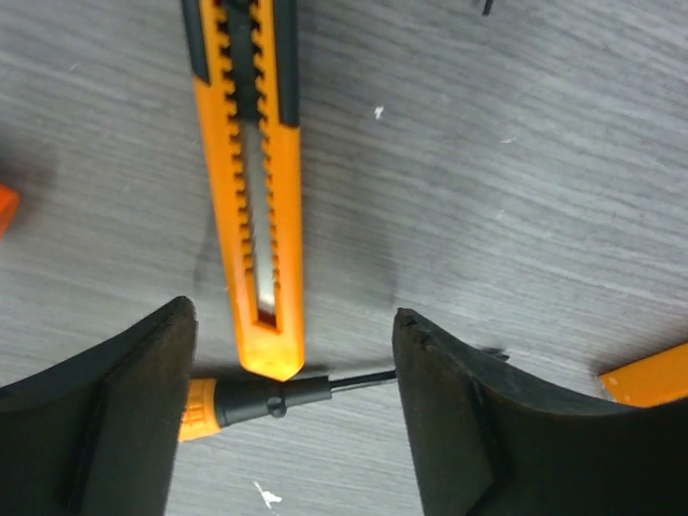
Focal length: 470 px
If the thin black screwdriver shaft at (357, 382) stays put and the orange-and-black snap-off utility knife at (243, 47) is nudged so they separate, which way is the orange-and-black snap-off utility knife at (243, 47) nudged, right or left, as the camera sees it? left
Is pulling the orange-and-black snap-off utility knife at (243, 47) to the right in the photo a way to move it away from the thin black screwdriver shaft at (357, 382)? no
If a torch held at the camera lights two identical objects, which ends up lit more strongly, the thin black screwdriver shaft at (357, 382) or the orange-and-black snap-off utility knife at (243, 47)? the orange-and-black snap-off utility knife
